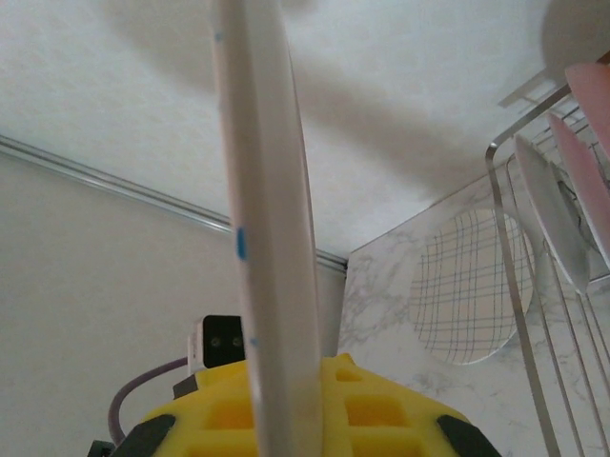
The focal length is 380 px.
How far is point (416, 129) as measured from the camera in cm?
58.2

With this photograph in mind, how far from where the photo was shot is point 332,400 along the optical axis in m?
0.068

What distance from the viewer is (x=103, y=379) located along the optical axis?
73.8 cm

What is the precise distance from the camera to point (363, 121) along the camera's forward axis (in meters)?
0.585

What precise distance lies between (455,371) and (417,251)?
9.98 inches

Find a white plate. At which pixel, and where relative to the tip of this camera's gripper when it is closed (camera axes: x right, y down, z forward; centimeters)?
(551, 214), offset (22.1, -5.1, 24.1)

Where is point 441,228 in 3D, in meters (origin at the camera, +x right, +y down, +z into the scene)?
(0.256, -0.007, 0.701)

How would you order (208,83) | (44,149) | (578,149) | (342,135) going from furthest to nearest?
(44,149)
(342,135)
(208,83)
(578,149)

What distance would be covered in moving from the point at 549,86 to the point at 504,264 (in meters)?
0.244

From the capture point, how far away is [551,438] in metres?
0.417

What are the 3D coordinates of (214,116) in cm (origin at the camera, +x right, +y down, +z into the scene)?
(-15.0, -19.2, 62.5)

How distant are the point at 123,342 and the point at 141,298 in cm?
9.8

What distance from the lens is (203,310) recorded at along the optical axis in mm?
884

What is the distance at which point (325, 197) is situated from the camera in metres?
0.802

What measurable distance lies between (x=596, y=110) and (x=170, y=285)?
825 millimetres

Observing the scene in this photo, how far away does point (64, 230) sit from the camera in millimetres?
804

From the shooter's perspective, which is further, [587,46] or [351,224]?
[351,224]

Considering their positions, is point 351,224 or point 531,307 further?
point 351,224
